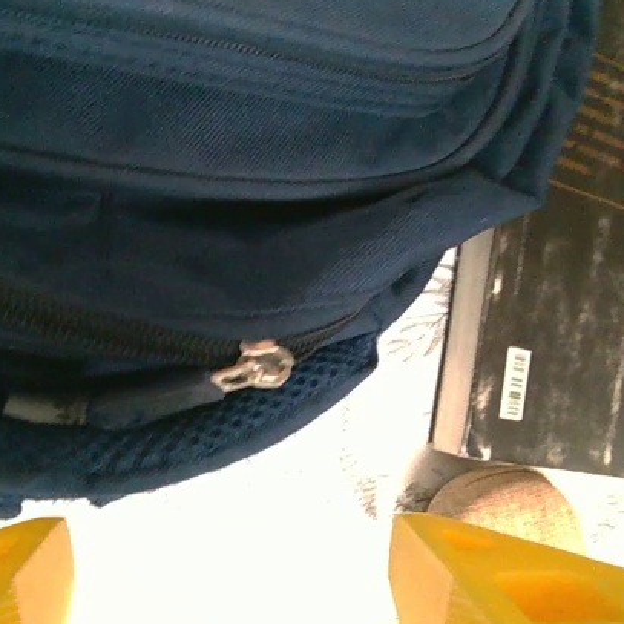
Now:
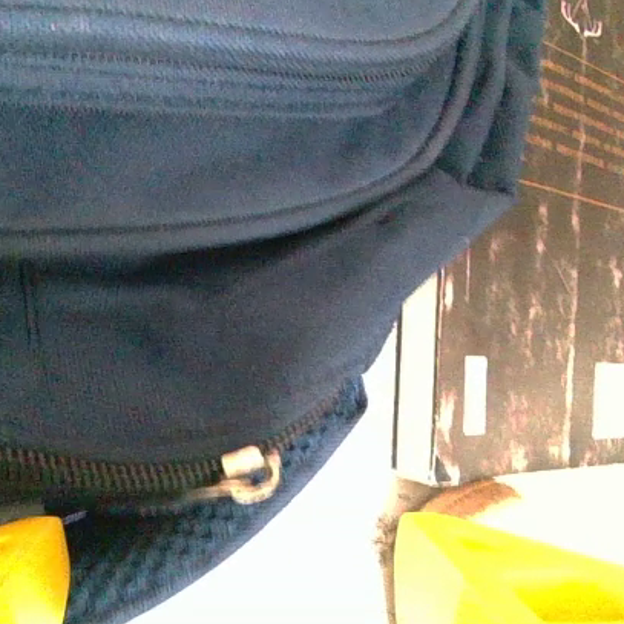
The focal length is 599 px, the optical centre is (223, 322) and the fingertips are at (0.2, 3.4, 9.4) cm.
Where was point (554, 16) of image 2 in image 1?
out of view
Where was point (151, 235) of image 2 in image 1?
[206, 183]
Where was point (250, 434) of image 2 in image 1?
[268, 328]
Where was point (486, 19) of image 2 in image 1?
[537, 43]
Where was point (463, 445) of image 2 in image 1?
[498, 427]
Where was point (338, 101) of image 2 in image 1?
[380, 99]
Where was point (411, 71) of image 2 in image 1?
[448, 79]
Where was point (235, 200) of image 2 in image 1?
[280, 167]
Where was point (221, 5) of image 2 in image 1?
[282, 4]
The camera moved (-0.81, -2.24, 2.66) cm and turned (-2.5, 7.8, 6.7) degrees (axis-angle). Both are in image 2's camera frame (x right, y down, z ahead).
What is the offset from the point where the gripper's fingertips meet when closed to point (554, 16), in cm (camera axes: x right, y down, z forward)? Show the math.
Match in image 1: out of view, so can't triangulate
Depth ≈ 21.9 cm
Right of the camera ≈ 12.3 cm
Down from the camera ≈ -11.4 cm
Offset = (right, down, depth) - fingertips = (12.3, -11.4, 21.9) - (0.2, 3.4, 9.4) = (12.1, -14.8, 12.5) cm
Would the fingertips close on that exact spot? no
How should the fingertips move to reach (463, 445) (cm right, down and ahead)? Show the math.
Match in image 1: (498, 427)
Lens distortion: small
Without the rotation = (498, 427) rotated by (2.5, -7.8, -6.7) degrees = (412, 369)
Parallax in y = 369 - 445 = -76 px
Pixels from centre = 369 - 322 = 47 px
Depth = (focal length · move down - pixels from centre · move ahead) / parallax = (599 · (-2.24) - 47 · 2.66) / (-76) = (-1341.76 - 125.02) / (-76) = -1466.78 / (-76) = 19.3 cm
Right of the camera = (x - centre x) · depth / focal length = (463 - 223) · 19.3 / 599 = 7.7 cm
Down from the camera = (y - centre y) · depth / focal length = (445 - 322) · 19.3 / 599 = 4.0 cm
Offset = (right, down, depth) - fingertips = (7.7, 4.0, 19.3) - (0.2, 3.4, 9.4) = (7.5, 0.6, 9.9) cm
Would the fingertips close on that exact spot? no
